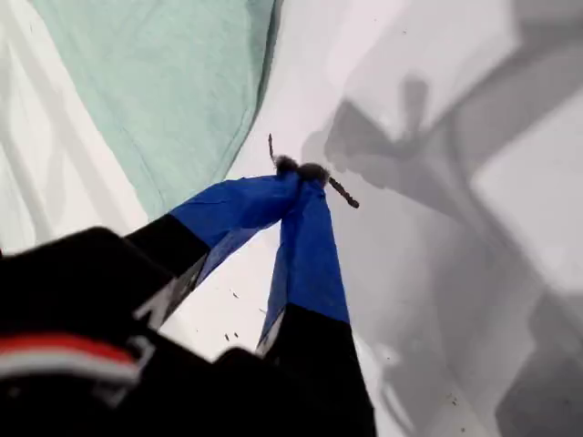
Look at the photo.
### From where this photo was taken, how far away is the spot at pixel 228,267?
~9.8 in.

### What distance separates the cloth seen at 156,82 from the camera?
~9.9 in.

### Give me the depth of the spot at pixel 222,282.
~10.0 in.

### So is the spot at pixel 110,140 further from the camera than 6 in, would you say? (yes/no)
Yes.

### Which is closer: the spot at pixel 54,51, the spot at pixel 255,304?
The spot at pixel 255,304.

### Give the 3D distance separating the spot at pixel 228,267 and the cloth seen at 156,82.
~4.4 in.

